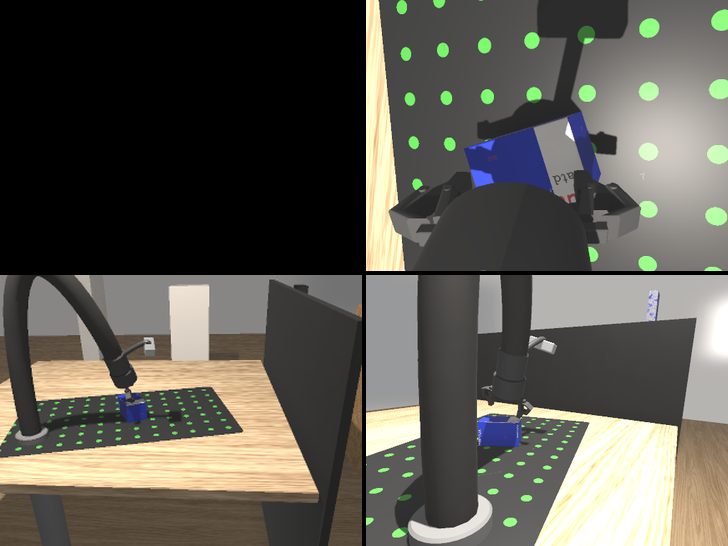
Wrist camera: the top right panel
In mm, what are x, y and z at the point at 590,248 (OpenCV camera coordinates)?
(45, 115, 255)

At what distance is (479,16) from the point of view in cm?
24.9

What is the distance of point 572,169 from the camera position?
7.14 inches

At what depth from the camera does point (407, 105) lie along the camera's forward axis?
0.301 meters

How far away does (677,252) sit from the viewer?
0.228 metres

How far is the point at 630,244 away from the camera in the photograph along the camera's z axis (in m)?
0.241

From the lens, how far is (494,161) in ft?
0.662

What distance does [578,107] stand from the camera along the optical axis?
9.16 inches

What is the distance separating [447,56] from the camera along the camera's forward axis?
27.0cm

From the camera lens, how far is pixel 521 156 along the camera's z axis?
0.633ft
